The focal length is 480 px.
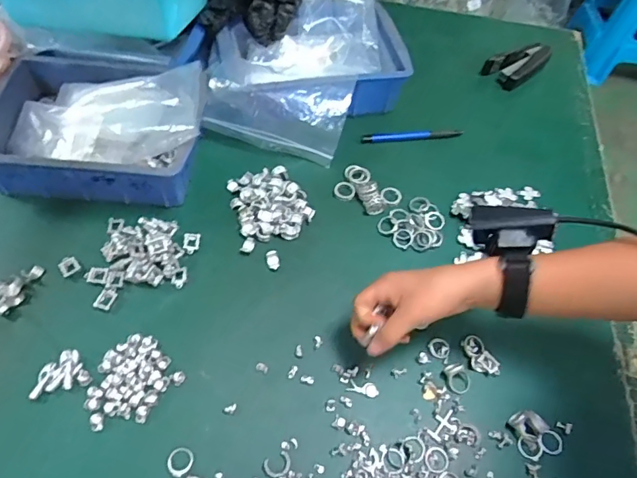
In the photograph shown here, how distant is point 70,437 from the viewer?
426mm

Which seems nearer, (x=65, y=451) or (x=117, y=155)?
(x=65, y=451)

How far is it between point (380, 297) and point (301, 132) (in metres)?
0.27

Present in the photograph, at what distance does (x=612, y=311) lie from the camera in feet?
1.31

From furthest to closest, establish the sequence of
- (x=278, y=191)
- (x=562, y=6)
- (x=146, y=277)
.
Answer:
(x=562, y=6) → (x=278, y=191) → (x=146, y=277)

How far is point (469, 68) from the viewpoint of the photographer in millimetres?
740

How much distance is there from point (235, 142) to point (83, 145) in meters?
0.18

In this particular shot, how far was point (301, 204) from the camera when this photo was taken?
575 millimetres

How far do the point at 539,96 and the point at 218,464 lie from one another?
663 mm

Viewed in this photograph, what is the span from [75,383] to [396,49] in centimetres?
57.7

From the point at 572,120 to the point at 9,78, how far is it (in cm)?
76.1

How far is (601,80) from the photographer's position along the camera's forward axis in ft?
6.30

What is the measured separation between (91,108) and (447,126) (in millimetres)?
459

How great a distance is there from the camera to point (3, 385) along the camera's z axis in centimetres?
44.8

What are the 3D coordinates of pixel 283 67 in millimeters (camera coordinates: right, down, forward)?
(-51, -250, 701)

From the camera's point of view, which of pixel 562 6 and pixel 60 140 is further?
pixel 562 6

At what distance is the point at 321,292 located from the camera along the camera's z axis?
52.4 centimetres

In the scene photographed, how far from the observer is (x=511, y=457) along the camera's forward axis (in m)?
0.44

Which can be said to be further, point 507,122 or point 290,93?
point 507,122

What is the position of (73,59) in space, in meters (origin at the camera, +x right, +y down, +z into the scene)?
(-0.310, -0.228, 0.608)

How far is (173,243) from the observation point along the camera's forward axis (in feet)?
1.76

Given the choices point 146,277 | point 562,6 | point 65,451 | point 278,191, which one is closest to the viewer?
point 65,451

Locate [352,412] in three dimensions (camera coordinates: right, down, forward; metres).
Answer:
(0.032, 0.164, 0.454)
